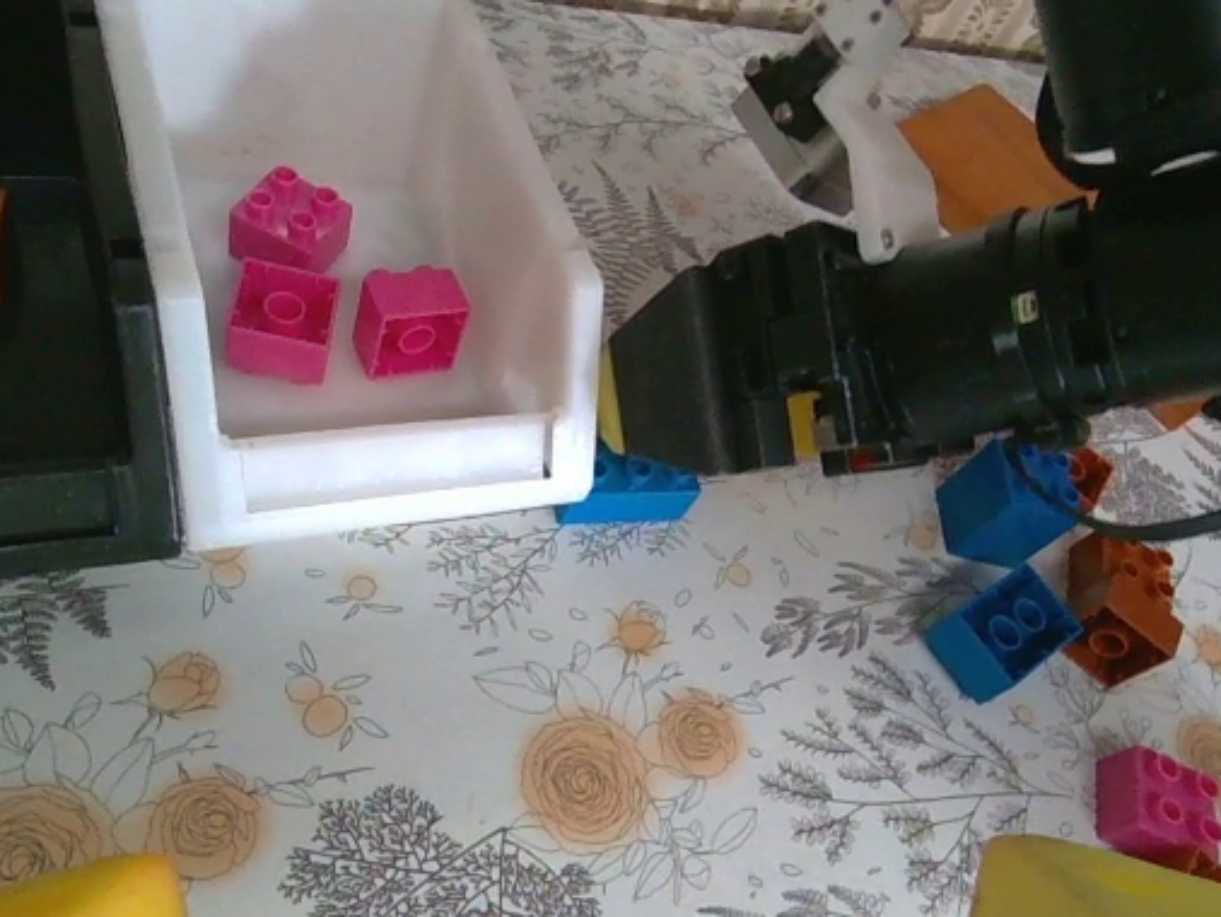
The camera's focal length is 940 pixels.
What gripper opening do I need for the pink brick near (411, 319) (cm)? 3.7 centimetres
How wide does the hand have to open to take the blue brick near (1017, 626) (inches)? 1.2 inches
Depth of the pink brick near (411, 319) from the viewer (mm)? 312 millimetres
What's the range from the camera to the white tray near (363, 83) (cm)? 33.3 centimetres
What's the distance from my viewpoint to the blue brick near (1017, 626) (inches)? 13.1 inches
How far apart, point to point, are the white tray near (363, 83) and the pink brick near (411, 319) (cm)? 9.5 centimetres
